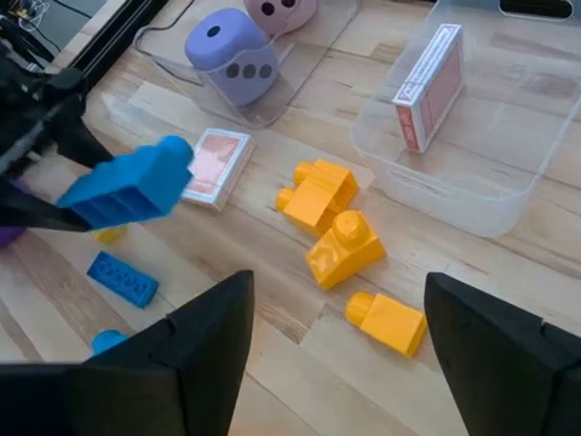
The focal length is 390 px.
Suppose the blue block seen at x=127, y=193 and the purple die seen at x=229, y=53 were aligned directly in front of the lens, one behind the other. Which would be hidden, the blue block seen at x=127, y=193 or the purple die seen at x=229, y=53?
The purple die.
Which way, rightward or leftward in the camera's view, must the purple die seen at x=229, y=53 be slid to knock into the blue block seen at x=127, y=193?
Leftward.
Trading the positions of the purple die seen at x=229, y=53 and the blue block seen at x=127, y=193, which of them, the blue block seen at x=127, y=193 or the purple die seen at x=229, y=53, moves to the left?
The purple die.
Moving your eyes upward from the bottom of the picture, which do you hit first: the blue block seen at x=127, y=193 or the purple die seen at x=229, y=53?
The blue block.
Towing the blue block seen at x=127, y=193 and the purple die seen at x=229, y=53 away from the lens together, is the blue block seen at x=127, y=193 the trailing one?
Yes.
